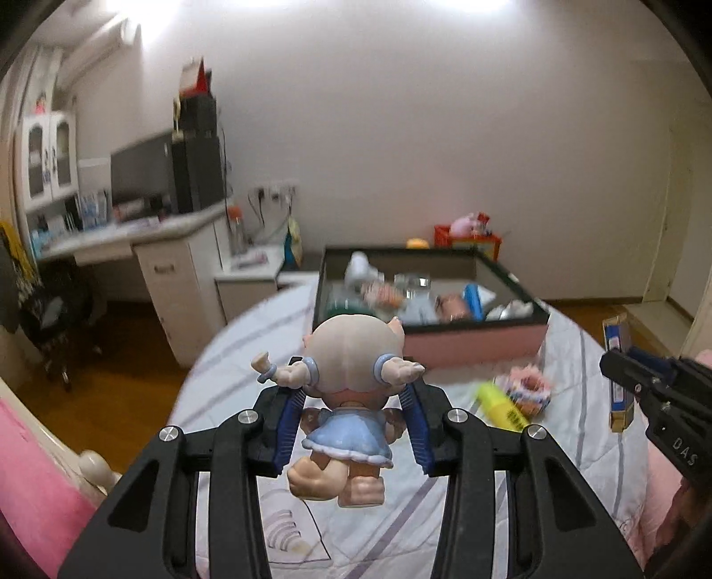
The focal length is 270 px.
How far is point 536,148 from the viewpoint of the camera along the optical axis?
1189mm

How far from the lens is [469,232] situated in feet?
4.21

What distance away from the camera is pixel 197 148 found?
3.136 feet

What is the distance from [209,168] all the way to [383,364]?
4.405 feet

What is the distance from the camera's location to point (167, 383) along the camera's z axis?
1102 millimetres

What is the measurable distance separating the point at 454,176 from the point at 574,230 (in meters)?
1.04

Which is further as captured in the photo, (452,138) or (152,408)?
(452,138)

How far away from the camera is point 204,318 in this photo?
3.534 feet

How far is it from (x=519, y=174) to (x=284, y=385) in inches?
68.10

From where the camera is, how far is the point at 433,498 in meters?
0.15

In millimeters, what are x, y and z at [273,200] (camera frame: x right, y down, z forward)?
(-395, -485, 1340)

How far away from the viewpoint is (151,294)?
3.290 ft

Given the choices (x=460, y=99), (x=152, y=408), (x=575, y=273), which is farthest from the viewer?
(x=575, y=273)

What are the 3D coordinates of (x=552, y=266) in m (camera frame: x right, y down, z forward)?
(1.432, -0.191, 1.541)

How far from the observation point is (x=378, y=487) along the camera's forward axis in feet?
0.25

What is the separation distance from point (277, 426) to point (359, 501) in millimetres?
39

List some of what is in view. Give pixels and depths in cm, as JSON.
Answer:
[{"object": "doll figurine", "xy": [352, 388], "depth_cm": 9.6}, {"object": "white striped sheet", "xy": [415, 519], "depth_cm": 13.6}, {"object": "red basket", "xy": [467, 238], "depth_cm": 125.1}, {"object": "white desk", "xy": [169, 263], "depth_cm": 93.9}, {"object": "yellow highlighter", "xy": [503, 408], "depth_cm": 20.5}]

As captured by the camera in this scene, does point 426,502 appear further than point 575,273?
No
